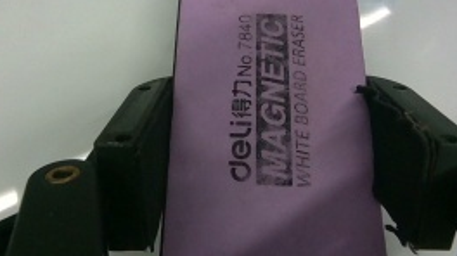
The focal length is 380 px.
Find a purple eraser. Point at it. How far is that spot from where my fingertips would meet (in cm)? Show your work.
Where the fingertips would meet: at (264, 118), depth ≈ 11.4 cm
Purple eraser: at (274, 236), depth ≈ 7.8 cm
Forward = object depth − fingertip depth = 7.8 − 11.4 = -3.6 cm
Right of the fingertips ≈ -0.1 cm
Down from the fingertips ≈ 2.2 cm
Distance = √(forward² + right² + down²) = √((-3.6)² + (-0.1)² + 2.2²) = 4.2 cm
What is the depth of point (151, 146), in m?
0.073
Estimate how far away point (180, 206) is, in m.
0.079
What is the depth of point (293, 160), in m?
0.083
